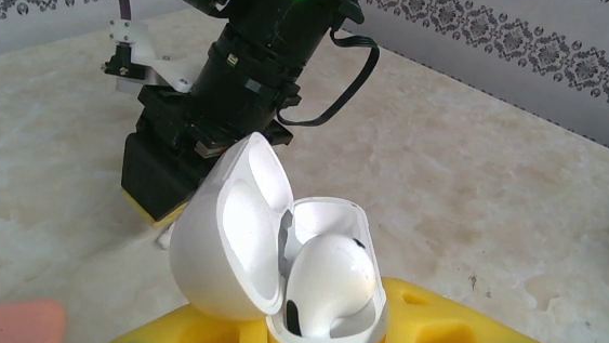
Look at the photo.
Does the white earbud or the pink case sit farther from the camera? Tell me briefly. Looks like the pink case.
